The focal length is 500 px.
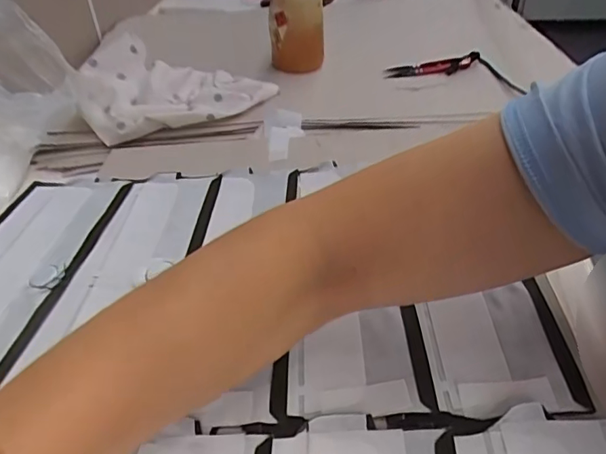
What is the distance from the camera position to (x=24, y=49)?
49.8cm

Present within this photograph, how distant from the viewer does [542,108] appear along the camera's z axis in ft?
0.75

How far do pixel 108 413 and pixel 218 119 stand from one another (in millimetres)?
383

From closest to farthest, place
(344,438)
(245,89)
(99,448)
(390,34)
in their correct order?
(99,448) → (344,438) → (245,89) → (390,34)

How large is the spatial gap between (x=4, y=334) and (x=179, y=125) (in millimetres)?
280

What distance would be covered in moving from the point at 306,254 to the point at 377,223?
3.9 centimetres

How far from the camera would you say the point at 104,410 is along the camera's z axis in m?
0.21

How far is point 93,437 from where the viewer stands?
8.36 inches

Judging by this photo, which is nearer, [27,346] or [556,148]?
[556,148]

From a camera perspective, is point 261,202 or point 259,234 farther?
point 261,202

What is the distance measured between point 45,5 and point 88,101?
0.38 metres

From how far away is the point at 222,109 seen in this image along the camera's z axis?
54.4 cm

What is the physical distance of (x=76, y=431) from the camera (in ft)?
0.69

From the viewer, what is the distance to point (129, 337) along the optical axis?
0.23 metres

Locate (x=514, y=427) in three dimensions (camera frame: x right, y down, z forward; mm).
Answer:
(108, 103, 257)

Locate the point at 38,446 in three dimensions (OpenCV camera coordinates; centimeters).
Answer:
(-10.8, 9.0, 20.4)

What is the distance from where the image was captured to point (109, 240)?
39.7 cm

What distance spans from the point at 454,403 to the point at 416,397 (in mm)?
21

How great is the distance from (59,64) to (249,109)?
0.635ft

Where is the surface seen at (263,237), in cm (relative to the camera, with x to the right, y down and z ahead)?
(-2.1, 0.5, 26.0)

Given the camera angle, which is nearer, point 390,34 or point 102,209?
point 102,209

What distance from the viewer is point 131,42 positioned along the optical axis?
0.56 metres

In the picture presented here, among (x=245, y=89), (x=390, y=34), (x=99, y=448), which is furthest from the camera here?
(x=390, y=34)
